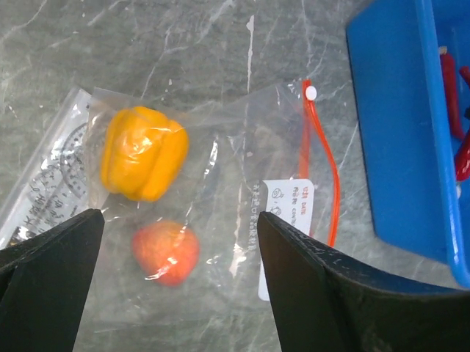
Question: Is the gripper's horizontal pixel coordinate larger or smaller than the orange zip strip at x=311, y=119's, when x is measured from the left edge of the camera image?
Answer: smaller

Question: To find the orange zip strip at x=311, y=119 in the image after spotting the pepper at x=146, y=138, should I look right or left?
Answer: right

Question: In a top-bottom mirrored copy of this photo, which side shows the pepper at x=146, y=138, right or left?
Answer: left

